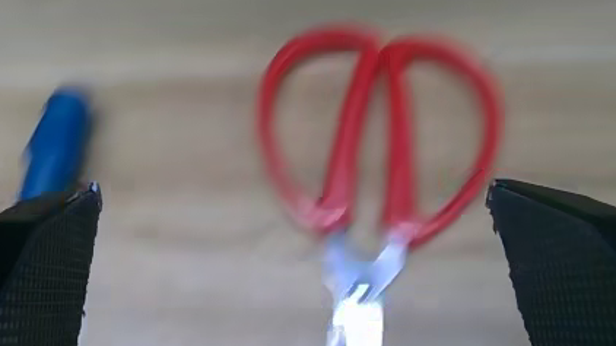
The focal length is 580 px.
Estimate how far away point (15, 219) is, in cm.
7.7
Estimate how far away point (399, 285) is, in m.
0.20
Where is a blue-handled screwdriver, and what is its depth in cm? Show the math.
Pixel: (57, 140)
Edge pixels: (29, 138), (86, 150)
Apparent size = √((86 − 29)² + (150 − 138)²) = 58 px
Physical size ≈ 2.3 cm
Depth = focal length × physical size ÷ apparent size = 580 × 2.3 ÷ 58 = 23.0 cm
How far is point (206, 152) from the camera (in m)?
0.23
